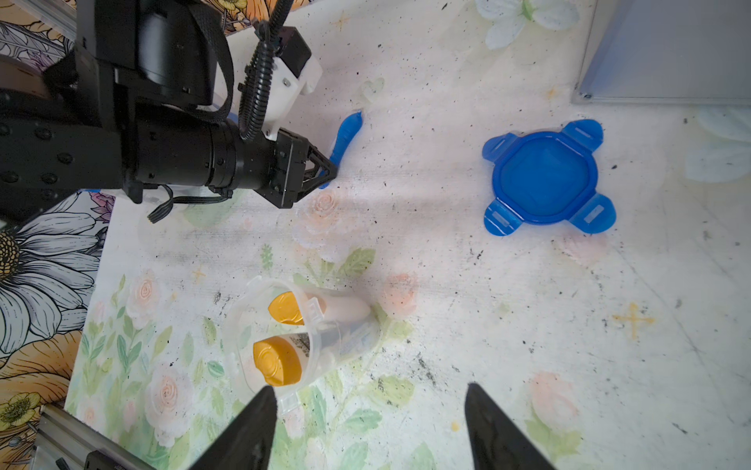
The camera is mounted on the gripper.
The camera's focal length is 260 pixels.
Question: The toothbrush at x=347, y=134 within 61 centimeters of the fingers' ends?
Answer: yep

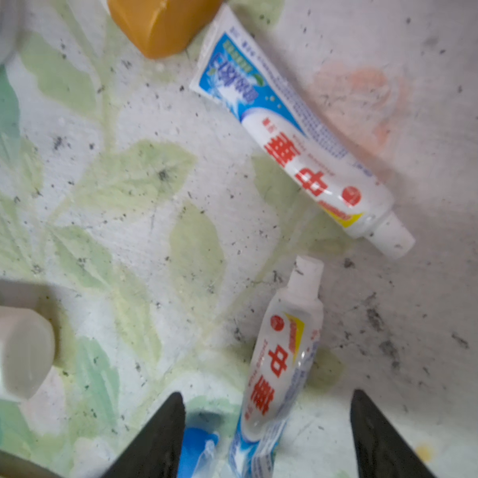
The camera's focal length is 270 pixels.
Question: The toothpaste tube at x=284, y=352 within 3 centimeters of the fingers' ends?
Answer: yep

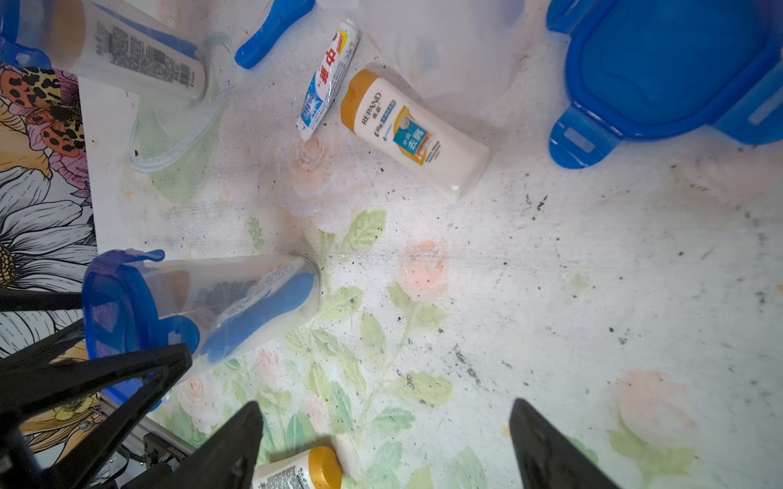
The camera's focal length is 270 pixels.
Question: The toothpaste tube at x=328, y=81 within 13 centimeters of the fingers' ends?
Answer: nope

